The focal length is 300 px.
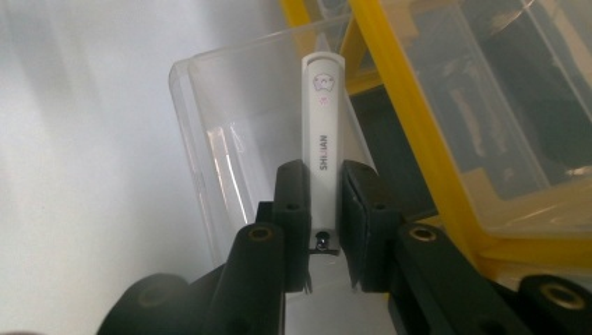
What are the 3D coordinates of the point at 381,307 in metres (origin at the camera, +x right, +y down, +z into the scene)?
(0.063, 0.102, 0.219)

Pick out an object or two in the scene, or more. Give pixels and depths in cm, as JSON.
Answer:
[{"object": "slim white pen-like stick", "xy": [321, 129], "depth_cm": 8.7}]

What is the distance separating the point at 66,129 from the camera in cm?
23.9

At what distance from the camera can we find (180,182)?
234 mm

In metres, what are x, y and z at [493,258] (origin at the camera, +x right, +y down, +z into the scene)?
(0.069, 0.032, 0.104)

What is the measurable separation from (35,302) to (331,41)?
0.865 ft

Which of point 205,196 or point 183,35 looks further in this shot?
point 183,35

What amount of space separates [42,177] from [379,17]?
26.1 centimetres

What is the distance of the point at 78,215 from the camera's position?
0.740ft

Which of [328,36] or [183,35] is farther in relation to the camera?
[183,35]

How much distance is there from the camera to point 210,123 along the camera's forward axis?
24.5 centimetres

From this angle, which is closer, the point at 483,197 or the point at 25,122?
the point at 483,197

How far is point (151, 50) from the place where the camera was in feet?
0.841

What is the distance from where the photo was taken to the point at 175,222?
0.227 metres

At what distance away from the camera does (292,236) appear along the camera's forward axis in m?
0.076

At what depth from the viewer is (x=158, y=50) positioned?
10.10 inches

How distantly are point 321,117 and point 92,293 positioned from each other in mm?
225

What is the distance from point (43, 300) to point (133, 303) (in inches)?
9.03
